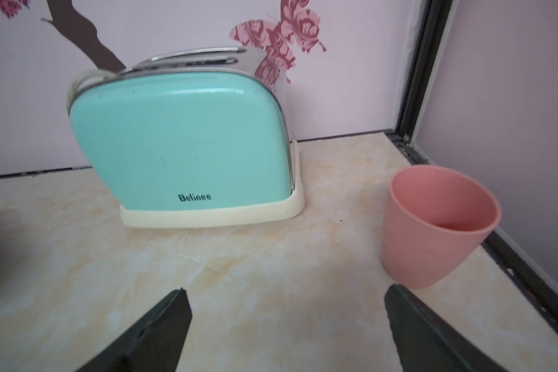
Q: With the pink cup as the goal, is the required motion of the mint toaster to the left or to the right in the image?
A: right
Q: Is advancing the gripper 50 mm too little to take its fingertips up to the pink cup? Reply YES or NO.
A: YES
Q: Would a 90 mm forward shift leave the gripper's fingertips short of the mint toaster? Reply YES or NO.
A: YES
